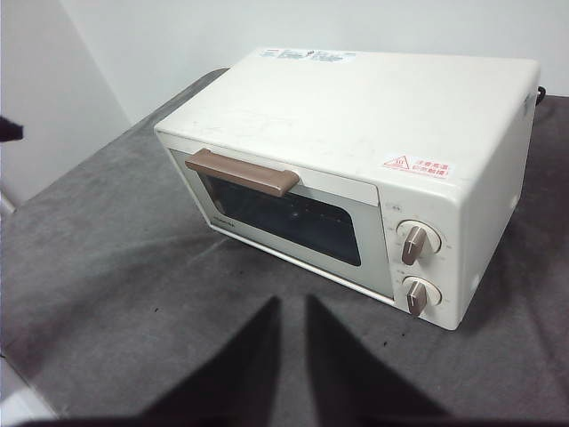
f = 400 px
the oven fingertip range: 218 mm
